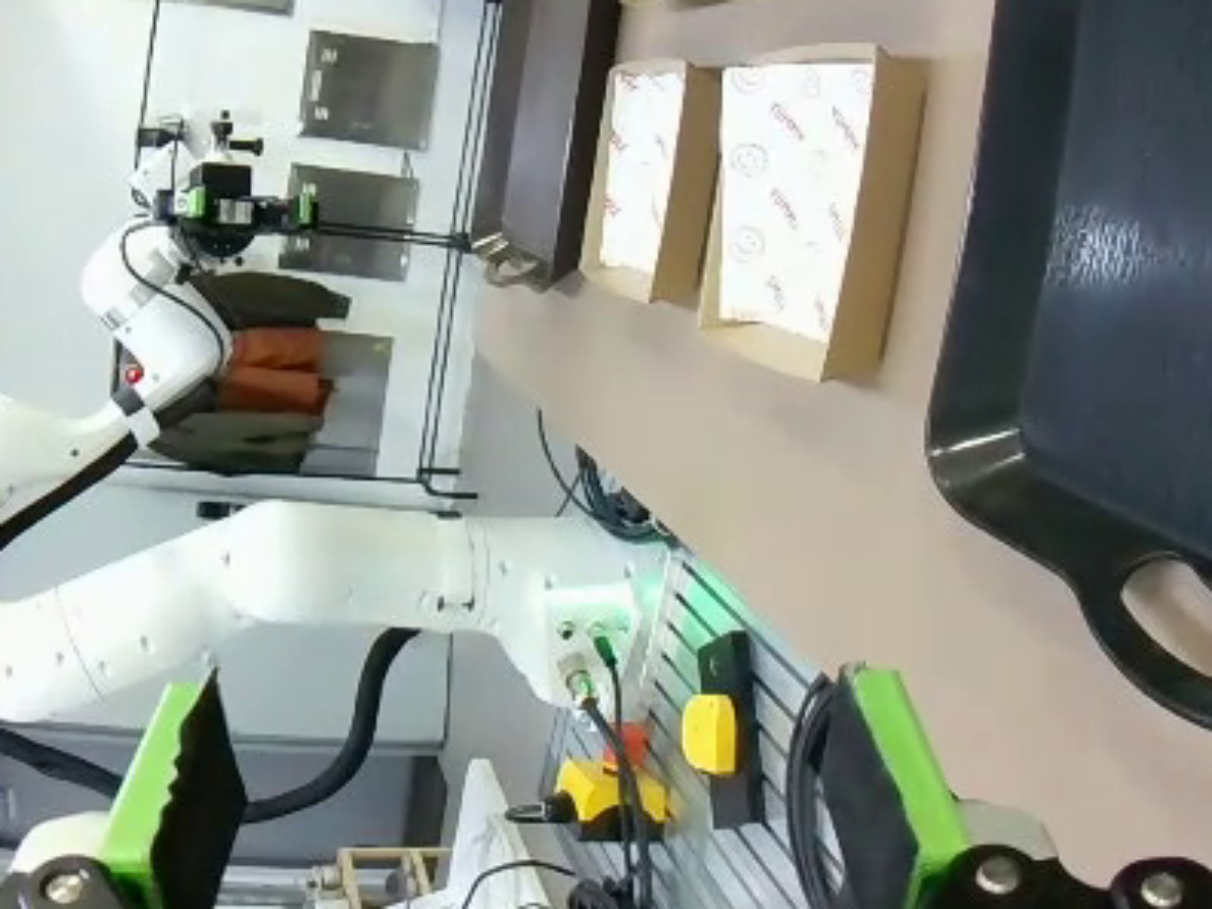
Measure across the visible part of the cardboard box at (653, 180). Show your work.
Actual size ≈ 14.6 cm
Endpoints: (637, 297), (671, 61)
Size in pixels = √((671 - 637)² + (297 - 61)²) = 238 px
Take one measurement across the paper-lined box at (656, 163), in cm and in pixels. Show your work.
Actual size ≈ 14.6 cm
Endpoints: (637, 297), (671, 61)
Size in pixels = √((671 - 637)² + (297 - 61)²) = 238 px
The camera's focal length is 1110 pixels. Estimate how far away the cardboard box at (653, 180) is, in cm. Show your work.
Distance = focal length × actual size / size in pixels = 1110 × 14.6 / 238 = 68.1 cm
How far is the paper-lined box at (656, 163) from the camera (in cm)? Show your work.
Distance = focal length × actual size / size in pixels = 1110 × 14.6 / 238 = 68.1 cm
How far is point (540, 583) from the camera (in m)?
1.007
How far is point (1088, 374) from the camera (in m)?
0.330
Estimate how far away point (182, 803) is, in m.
0.111
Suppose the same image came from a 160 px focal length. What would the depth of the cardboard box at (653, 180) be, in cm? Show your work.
Distance = focal length × actual size / size in pixels = 160 × 14.6 / 238 = 9.8 cm
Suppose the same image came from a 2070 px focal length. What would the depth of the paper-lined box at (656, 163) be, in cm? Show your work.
Distance = focal length × actual size / size in pixels = 2070 × 14.6 / 238 = 127.0 cm
